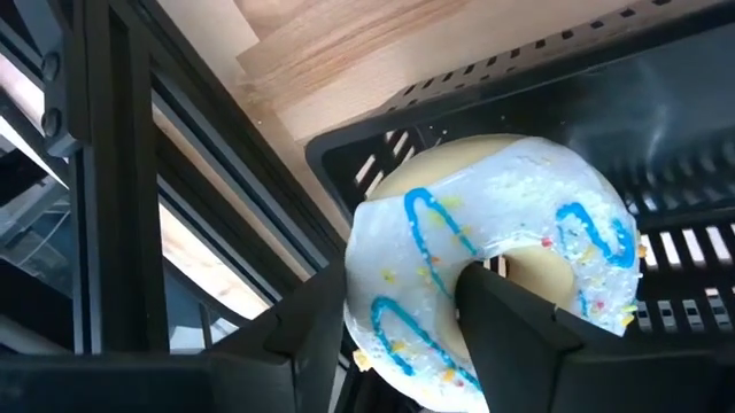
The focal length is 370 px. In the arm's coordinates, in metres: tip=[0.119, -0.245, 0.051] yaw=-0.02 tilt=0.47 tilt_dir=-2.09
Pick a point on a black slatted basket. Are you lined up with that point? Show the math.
Black slatted basket: at (688, 138)
Where the gripper would land: (404, 274)
Offset right in the image ≈ 0.087 m
Offset up in the image ≈ 0.021 m
Image right, in the arm's axes = (cos(yaw), sin(yaw)) = (cos(-0.02), sin(-0.02)) = (1.000, -0.020)
Image up, in the arm's axes = (-sin(yaw), cos(yaw)) = (0.020, 1.000)
Move = offset right × image right + offset up × image up = 0.087 × (1.000, -0.020) + 0.021 × (0.020, 1.000) = (0.087, 0.019) m
Target = tip + move = (0.119, -0.245) + (0.087, 0.019) = (0.206, -0.226) m
Length of the move = √(0.087² + 0.019²) = 0.089 m
Lined up (within 0.02 m)? 0.089 ≥ 0.02, so no
